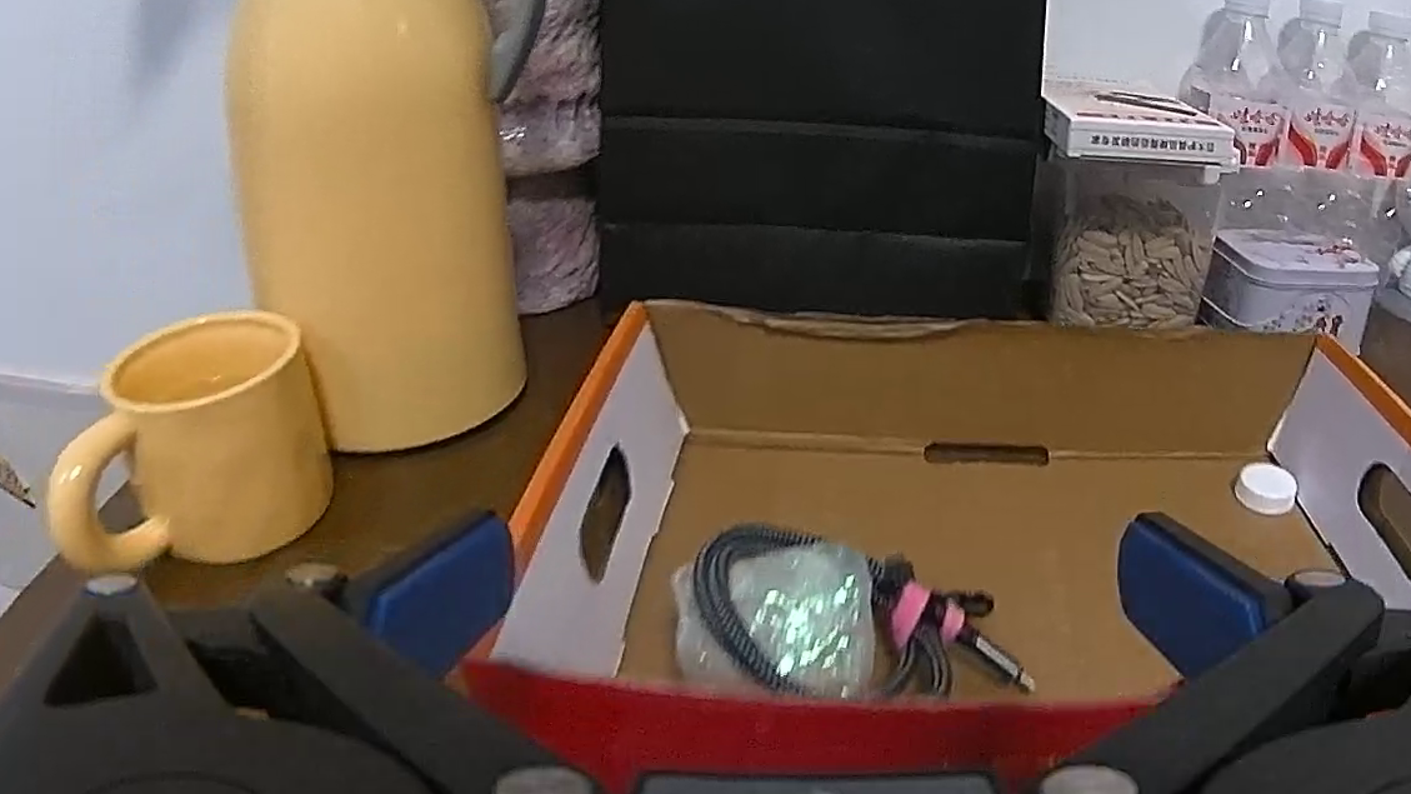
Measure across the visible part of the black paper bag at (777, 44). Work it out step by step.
Actual span ≈ 25.5 cm
Edge pixels: (598, 39), (1043, 53)
Span in pixels = √((1043 − 598)² + (53 − 39)²) = 445 px
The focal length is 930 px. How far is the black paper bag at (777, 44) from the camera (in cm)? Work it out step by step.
Distance = focal length × actual span ÷ span in pixels = 930 × 25.5 ÷ 445 = 53.3 cm
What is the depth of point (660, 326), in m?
0.415
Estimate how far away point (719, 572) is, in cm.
26.8
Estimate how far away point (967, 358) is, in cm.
41.7
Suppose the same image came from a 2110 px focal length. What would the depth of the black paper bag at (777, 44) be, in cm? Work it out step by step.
Distance = focal length × actual span ÷ span in pixels = 2110 × 25.5 ÷ 445 = 120.9 cm
